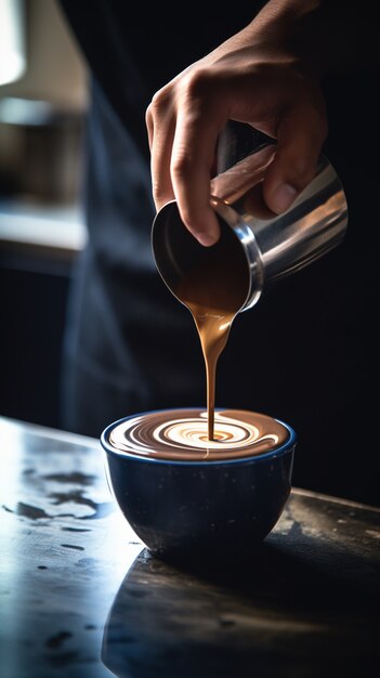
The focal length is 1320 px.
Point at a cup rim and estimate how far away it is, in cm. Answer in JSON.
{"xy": [193, 461], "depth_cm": 67.5}
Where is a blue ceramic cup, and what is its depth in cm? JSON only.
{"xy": [200, 480], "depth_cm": 67.3}
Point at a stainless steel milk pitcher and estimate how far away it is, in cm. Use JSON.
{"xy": [258, 224], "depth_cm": 69.6}
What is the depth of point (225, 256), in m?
0.74
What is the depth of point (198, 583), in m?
0.68
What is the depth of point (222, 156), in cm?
75.9
